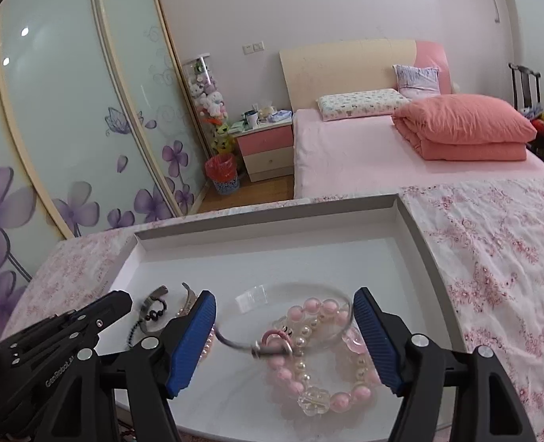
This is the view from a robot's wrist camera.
The estimated depth of the spot at (x=245, y=58) from the camera is 171.3 cm.
From the viewpoint, the spot at (x=257, y=33) is farther than the spot at (x=192, y=245) by approximately 128.7 cm.
From the lens, the spot at (x=478, y=219) is about 19.8 cm away.
The depth of the spot at (x=440, y=196) is 24.5 cm.
The spot at (x=102, y=107) sits 100.5 cm from the camera.
